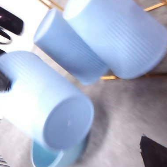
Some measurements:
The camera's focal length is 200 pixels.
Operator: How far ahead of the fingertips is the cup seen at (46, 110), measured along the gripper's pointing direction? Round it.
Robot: 7 cm
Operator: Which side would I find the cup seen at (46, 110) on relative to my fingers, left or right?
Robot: left
